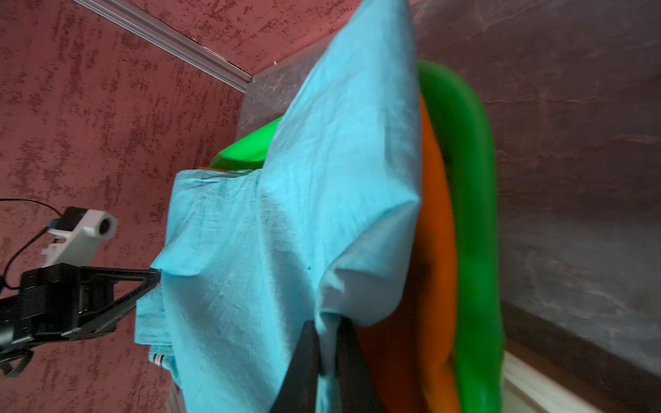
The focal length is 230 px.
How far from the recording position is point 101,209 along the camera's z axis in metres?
0.46

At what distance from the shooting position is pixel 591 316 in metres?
0.14

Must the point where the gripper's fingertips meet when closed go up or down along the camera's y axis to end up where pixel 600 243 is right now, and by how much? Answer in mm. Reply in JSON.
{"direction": "up", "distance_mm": 29}

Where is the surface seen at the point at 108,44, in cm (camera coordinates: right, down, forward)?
(-41.9, -28.6, 44.4)

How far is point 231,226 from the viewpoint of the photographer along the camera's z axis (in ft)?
0.82

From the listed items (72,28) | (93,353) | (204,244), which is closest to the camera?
(204,244)

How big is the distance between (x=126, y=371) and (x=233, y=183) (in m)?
0.56

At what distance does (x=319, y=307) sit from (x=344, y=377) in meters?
0.02

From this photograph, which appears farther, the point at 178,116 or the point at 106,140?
the point at 178,116

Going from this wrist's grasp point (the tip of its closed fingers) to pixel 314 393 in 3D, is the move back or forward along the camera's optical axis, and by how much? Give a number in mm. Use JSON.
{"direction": "back", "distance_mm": 32}

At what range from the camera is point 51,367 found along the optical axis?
43.5 centimetres

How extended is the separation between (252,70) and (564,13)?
0.54 metres

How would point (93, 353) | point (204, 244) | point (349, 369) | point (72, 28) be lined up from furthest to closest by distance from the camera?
point (93, 353), point (72, 28), point (204, 244), point (349, 369)

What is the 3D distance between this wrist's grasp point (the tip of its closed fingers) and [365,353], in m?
0.03

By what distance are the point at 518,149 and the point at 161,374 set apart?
2.618 feet

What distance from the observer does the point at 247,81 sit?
23.07 inches

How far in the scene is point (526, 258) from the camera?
0.16m

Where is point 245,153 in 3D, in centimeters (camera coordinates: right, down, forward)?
(-10.4, -6.1, 30.0)

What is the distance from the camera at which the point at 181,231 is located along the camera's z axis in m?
0.28

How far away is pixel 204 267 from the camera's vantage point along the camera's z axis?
0.26 metres

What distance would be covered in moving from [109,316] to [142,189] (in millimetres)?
321

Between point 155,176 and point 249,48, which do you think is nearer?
point 249,48

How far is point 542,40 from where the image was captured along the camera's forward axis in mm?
172

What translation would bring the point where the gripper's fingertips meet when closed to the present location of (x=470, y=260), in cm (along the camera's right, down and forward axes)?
(6.3, -2.8, 0.7)

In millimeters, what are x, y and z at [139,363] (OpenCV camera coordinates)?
(-430, 344, 531)

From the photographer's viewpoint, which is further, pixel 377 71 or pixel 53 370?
pixel 53 370

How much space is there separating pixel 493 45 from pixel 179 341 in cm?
37.1
